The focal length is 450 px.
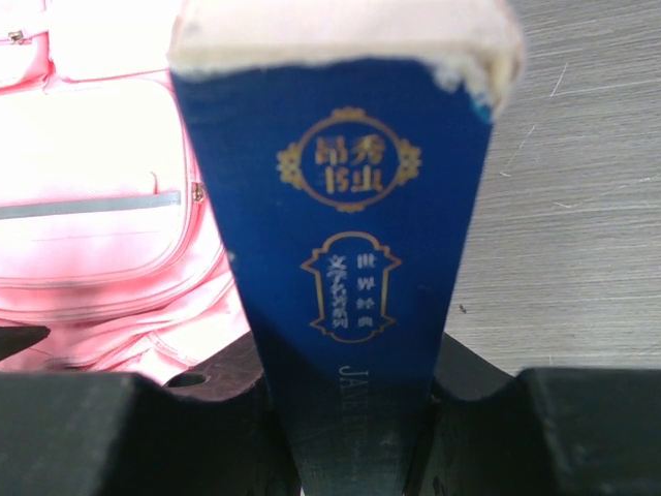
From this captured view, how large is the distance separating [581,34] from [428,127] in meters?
0.36

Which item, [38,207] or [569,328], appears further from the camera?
[38,207]

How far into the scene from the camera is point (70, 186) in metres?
0.36

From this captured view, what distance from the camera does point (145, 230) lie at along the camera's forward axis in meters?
0.34

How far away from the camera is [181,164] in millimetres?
332

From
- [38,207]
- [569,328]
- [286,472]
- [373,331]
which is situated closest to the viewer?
[373,331]

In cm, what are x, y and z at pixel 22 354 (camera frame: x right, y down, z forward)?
(-23.7, 8.3, 35.9)

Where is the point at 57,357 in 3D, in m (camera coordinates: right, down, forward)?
(-0.208, 0.084, 0.355)

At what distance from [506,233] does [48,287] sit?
0.35 m

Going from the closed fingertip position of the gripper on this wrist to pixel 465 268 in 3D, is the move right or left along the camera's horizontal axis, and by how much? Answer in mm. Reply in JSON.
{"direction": "right", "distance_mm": 97}

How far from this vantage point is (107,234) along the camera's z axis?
0.34m

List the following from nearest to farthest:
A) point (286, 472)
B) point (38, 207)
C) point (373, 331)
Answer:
point (373, 331) < point (286, 472) < point (38, 207)

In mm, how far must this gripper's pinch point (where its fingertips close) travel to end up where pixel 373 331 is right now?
83

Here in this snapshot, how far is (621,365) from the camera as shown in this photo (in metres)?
0.30

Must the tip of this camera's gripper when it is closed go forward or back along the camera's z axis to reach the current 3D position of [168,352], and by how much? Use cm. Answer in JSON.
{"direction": "forward", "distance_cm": 18.6}

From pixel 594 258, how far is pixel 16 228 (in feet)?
1.44

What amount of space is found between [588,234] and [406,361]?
30.1cm

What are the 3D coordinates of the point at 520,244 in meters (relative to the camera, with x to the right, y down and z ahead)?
(0.144, -0.003, 0.328)

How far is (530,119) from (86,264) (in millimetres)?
354

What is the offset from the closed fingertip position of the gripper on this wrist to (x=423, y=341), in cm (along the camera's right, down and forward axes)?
(0.7, -0.3, -8.1)

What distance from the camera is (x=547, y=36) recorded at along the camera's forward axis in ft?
1.08

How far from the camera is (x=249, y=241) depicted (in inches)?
2.18

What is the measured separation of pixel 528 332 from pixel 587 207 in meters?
0.10

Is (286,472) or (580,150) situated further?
(580,150)

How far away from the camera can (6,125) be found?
369 mm

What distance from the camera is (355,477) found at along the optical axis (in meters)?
0.10
